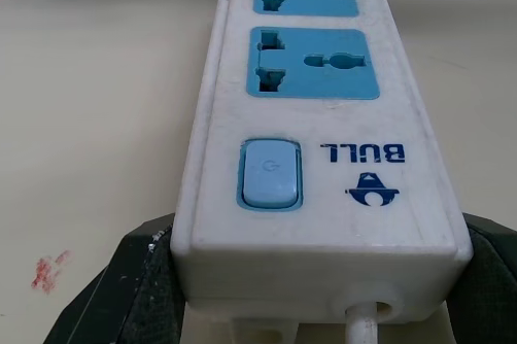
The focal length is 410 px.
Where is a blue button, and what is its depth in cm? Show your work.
Location: (271, 175)
Edges: (243, 174), (298, 174)
Size in the image = 298 - 243 = 55 px
Real size ~ 1.1 cm
Depth = focal length * real size / size in the image = 410 * 1.1 / 55 = 8.2 cm
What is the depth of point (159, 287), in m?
0.072
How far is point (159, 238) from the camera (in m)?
0.075
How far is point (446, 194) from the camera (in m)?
0.080
